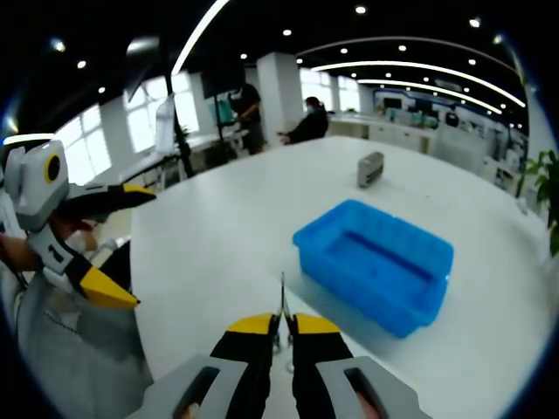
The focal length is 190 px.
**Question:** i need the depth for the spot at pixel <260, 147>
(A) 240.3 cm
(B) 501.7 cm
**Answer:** (A) 240.3 cm

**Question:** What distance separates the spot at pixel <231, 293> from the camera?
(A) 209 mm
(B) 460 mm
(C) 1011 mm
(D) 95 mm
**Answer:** (A) 209 mm

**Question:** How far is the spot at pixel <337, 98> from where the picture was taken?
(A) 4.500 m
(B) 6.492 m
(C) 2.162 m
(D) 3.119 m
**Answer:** (A) 4.500 m

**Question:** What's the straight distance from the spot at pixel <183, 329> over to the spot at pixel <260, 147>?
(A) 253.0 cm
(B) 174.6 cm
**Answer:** (A) 253.0 cm

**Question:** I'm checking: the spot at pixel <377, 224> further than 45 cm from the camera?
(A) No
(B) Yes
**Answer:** (A) No

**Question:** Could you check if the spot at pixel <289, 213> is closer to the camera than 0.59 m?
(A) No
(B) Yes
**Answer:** (B) Yes

